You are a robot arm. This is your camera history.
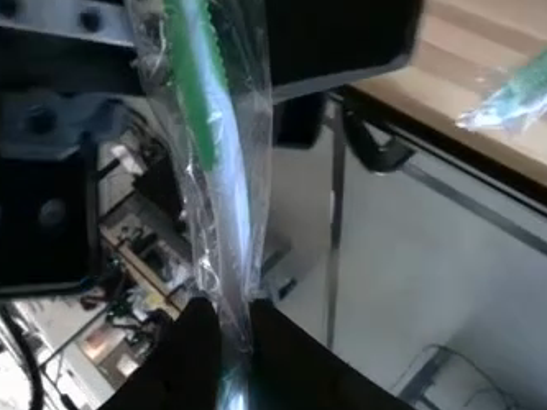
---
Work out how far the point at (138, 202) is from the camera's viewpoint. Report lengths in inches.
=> 172.7 inches.
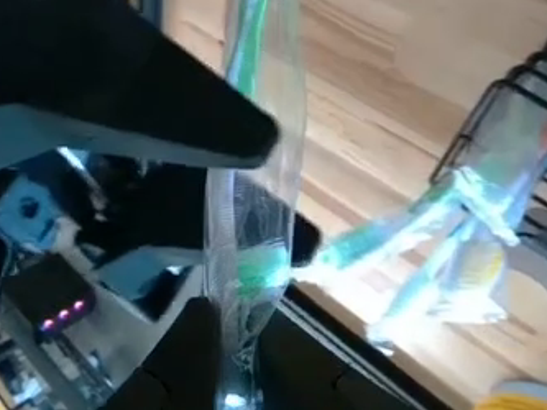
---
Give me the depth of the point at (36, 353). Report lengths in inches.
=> 151.0 inches.
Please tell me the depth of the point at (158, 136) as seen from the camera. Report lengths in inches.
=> 4.4 inches.
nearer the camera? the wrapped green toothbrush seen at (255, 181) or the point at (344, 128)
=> The wrapped green toothbrush seen at (255, 181).
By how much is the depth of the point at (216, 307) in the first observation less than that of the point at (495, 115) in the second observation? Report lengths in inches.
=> 7.3 inches.
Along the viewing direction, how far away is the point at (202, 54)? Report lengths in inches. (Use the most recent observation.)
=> 21.5 inches.
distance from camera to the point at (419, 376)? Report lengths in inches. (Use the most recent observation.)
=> 21.3 inches.
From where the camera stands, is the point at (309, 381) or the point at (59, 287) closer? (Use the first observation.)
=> The point at (309, 381).
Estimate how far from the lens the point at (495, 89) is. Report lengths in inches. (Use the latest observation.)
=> 10.9 inches.
